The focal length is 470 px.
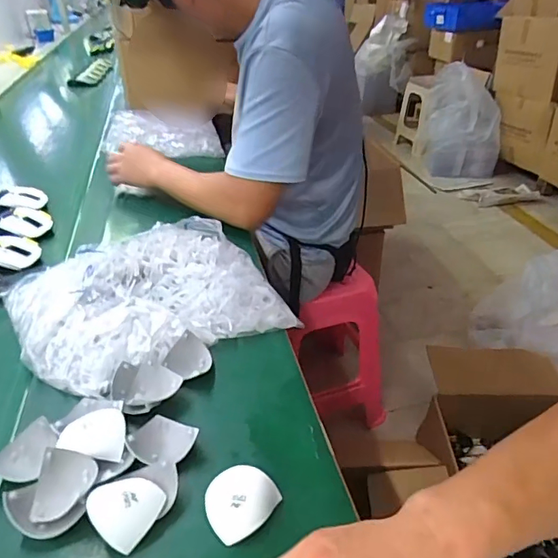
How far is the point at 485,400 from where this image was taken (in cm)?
117.4

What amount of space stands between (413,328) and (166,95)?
1124 mm

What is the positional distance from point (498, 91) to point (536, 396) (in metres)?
1.802

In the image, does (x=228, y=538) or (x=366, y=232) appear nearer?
(x=228, y=538)

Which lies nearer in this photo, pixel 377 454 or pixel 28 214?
pixel 28 214

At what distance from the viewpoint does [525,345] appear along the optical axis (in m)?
1.269

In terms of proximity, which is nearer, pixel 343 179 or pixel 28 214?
pixel 28 214

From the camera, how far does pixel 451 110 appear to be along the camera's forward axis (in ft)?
8.237

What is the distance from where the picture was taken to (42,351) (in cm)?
54.8

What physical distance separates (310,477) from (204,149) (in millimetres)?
943

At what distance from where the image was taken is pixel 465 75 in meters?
2.409

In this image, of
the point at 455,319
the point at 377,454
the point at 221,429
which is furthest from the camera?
the point at 455,319

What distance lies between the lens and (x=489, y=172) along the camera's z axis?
2.605 meters

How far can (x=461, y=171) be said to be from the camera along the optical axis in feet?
8.459

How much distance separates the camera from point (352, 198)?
961 millimetres

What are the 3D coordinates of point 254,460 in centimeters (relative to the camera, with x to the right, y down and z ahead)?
(-2.3, 17.5, 44.9)

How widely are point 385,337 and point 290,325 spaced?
107.4 centimetres

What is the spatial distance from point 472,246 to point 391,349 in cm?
84.6

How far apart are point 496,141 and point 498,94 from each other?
0.252 m

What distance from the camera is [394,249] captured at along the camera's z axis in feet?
6.817

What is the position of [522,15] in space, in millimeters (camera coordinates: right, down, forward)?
(1063, -1149, 2035)

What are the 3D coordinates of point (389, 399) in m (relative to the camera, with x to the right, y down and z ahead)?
(0.329, 0.359, 1.373)

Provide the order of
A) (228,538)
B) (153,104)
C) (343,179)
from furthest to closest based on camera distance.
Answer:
1. (153,104)
2. (343,179)
3. (228,538)
